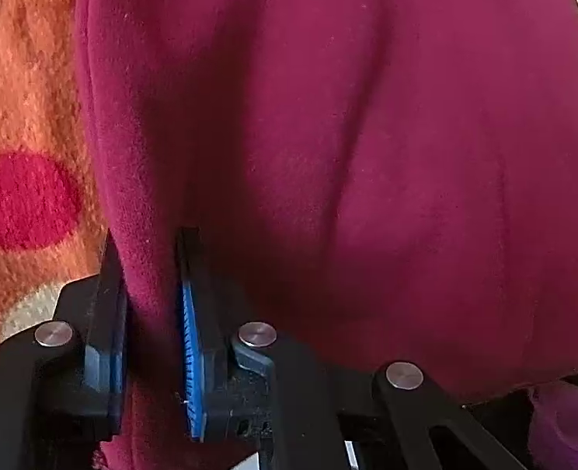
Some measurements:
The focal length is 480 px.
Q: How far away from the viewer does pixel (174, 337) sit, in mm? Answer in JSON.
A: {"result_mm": 93}
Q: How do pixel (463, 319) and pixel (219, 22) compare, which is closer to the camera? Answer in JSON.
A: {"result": "pixel (219, 22)"}
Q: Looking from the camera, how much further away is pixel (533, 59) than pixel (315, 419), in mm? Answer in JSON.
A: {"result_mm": 161}
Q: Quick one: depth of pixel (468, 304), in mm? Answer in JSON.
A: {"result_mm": 184}
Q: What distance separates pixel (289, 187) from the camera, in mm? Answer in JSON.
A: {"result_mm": 137}
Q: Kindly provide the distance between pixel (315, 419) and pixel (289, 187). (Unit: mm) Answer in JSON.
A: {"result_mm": 82}
